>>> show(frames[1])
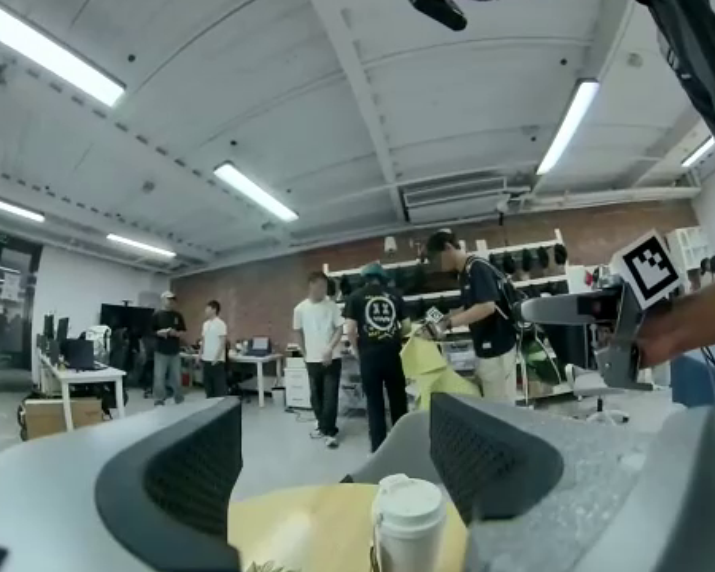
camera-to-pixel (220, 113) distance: 157 cm
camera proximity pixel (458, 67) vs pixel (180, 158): pixel (458, 67)
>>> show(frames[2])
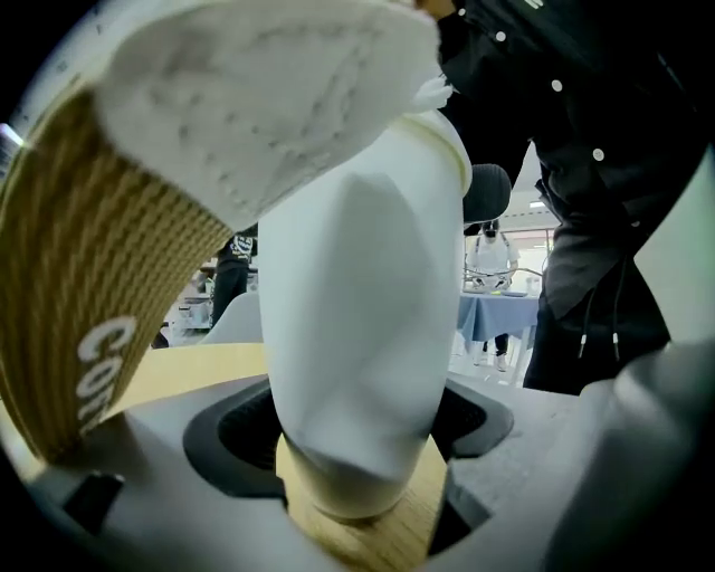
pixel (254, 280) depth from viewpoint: 224 cm
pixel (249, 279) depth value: 221 cm
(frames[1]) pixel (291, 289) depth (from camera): 409 cm
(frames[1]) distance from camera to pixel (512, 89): 153 cm
